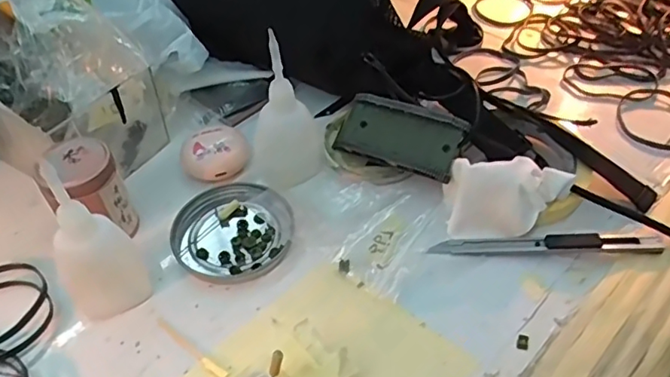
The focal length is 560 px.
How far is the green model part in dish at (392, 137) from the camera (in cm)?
39.6
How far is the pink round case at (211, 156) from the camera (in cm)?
41.0
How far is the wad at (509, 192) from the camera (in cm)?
36.3
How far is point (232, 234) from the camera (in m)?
0.368
